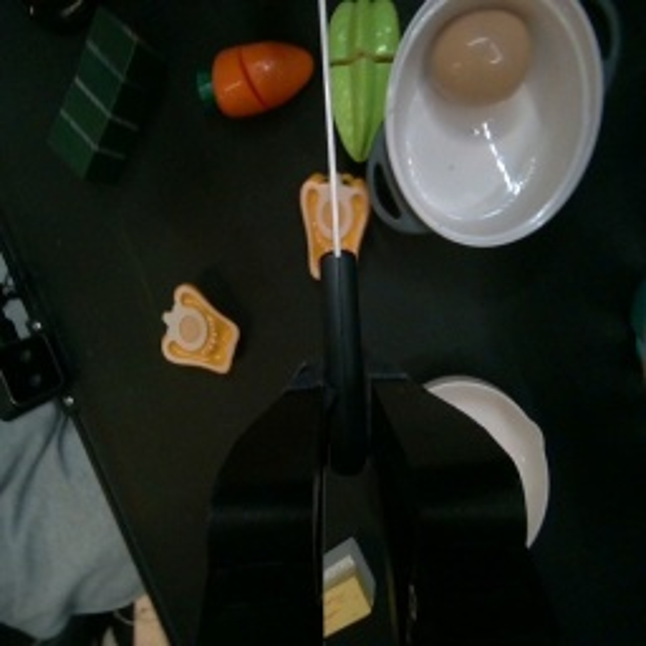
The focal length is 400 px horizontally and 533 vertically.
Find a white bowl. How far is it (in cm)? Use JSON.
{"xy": [503, 124], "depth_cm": 27.1}
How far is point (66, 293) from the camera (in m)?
0.349
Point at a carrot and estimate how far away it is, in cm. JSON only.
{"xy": [266, 79], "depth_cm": 27.1}
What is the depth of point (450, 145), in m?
0.280
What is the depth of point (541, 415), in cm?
28.7
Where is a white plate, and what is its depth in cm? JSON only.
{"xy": [521, 442], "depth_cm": 26.7}
